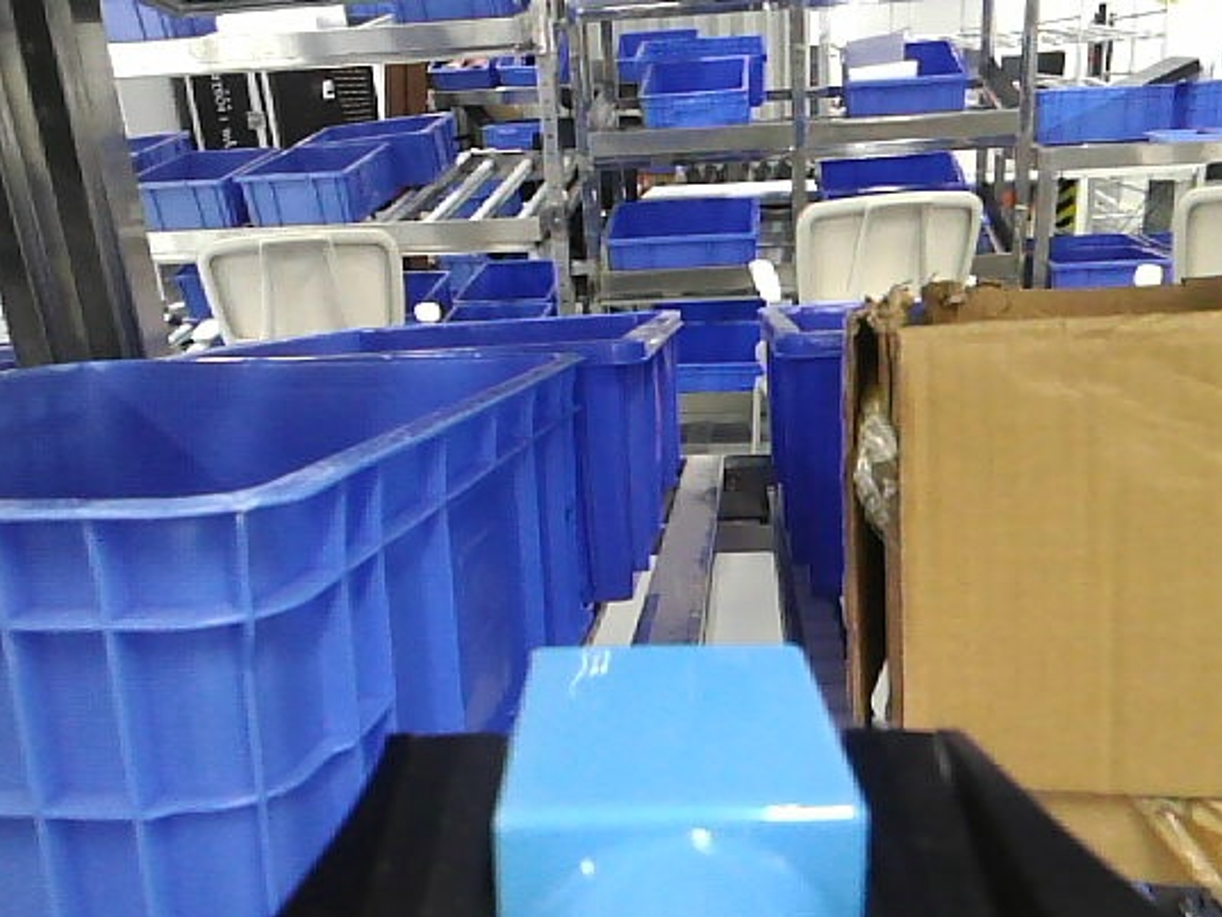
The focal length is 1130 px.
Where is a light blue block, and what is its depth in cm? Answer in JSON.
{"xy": [681, 813], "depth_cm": 8.9}
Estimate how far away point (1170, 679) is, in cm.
35.5
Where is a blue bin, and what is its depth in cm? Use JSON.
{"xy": [221, 569], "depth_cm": 26.5}
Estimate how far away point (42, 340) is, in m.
0.913
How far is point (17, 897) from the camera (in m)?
0.293
